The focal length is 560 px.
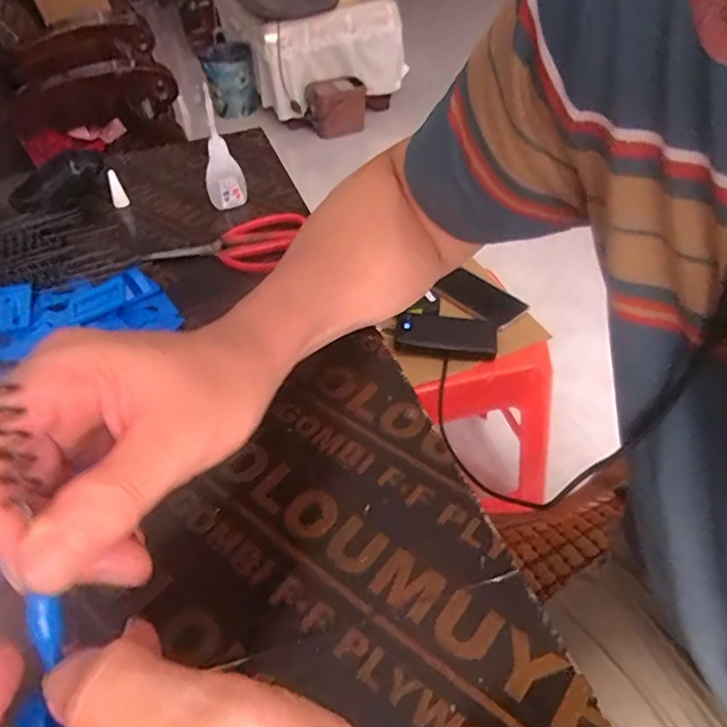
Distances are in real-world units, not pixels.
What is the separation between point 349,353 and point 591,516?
0.42 metres

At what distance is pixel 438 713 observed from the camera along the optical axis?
22.9cm

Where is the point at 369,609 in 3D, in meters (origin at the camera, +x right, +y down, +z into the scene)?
(0.003, 0.115, 0.261)

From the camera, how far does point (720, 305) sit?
262 millimetres

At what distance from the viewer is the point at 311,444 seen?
33.7 cm

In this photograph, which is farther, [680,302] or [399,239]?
[399,239]

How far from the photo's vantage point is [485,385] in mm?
867

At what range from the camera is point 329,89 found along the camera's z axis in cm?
259.6

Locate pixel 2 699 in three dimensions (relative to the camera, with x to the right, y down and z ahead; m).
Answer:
(-0.106, 0.099, 0.164)

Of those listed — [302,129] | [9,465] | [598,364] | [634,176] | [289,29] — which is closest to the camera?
[9,465]

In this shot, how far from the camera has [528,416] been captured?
3.036 feet

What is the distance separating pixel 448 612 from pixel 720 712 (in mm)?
284

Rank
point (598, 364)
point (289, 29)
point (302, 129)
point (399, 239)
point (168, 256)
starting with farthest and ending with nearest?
point (302, 129)
point (289, 29)
point (598, 364)
point (168, 256)
point (399, 239)

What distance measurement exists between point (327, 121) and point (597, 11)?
2606 millimetres

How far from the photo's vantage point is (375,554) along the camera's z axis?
282mm

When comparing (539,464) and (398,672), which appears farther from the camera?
(539,464)

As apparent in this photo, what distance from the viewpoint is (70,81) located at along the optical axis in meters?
1.71

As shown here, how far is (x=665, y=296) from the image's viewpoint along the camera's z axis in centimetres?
28.6

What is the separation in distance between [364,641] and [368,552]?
43mm

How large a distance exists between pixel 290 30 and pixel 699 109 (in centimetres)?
264.7

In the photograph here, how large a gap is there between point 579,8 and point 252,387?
22.1cm

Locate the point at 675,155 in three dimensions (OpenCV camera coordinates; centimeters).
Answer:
(13.7, -9.1, 24.5)

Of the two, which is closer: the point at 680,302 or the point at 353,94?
the point at 680,302
